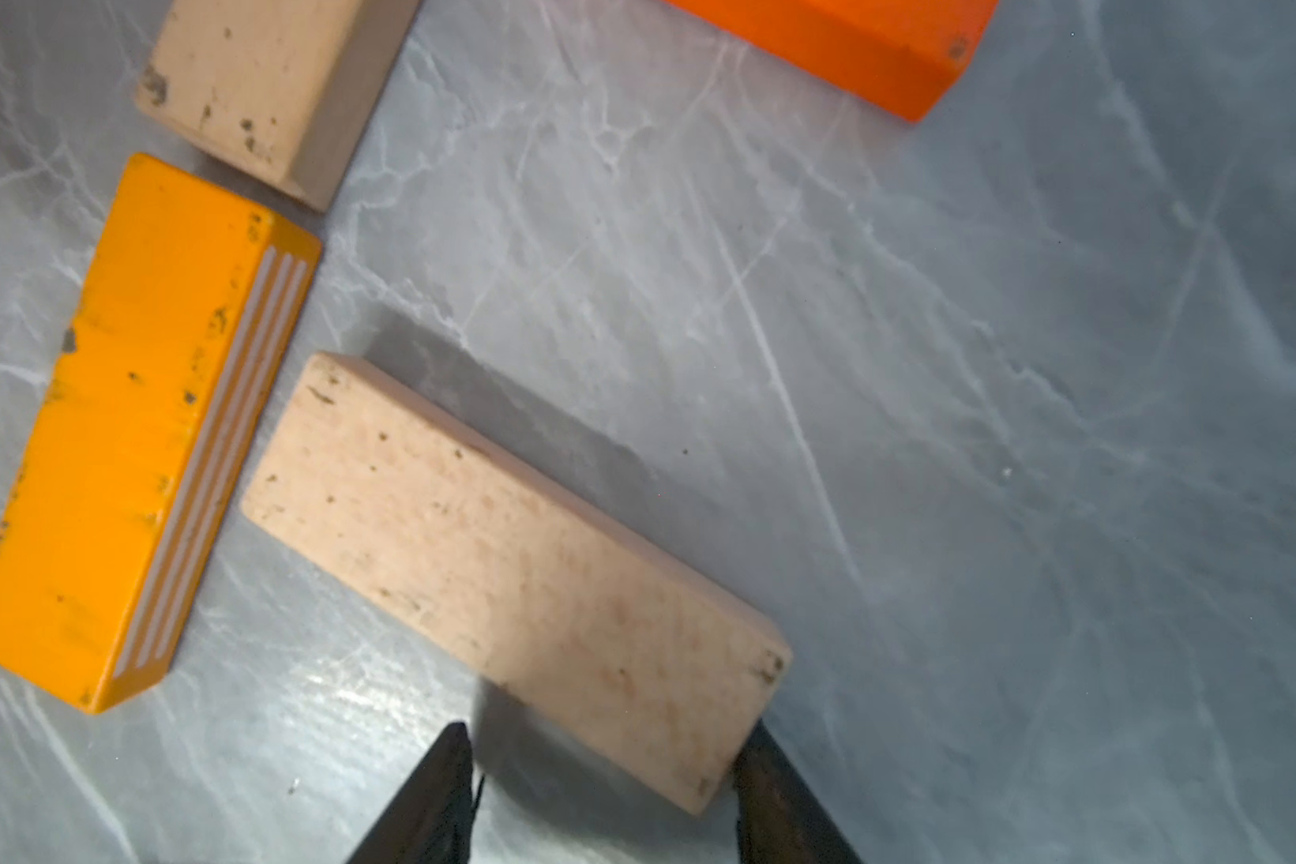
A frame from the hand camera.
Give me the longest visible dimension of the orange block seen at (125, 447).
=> Roughly 86 millimetres
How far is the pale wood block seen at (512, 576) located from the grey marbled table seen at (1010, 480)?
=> Roughly 88 millimetres
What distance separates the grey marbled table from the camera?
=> Roughly 93 millimetres
